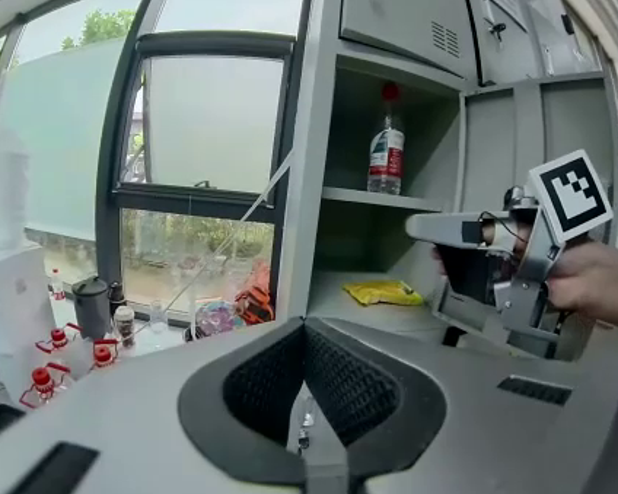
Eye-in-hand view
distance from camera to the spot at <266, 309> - 870 millimeters
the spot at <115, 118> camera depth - 764 millimeters
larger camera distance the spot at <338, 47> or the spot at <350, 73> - The spot at <350, 73>
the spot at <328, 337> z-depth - 94 millimeters
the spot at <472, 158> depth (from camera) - 319 millimeters
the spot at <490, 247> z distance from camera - 172 millimeters
